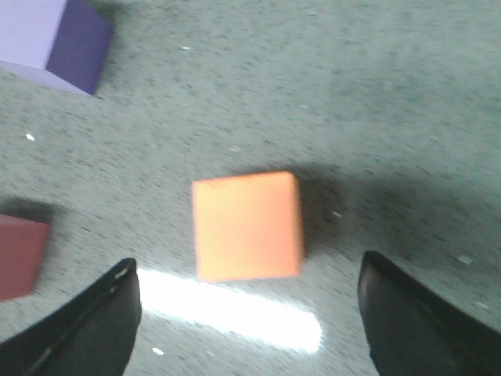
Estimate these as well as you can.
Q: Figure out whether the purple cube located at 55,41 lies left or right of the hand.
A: left
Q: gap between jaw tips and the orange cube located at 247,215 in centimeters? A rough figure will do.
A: 11
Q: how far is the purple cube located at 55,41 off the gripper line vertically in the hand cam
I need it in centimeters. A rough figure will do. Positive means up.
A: +7
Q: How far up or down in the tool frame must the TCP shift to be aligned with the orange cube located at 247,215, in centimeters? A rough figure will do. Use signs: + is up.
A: -3
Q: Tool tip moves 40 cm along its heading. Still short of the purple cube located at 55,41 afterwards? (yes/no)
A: no
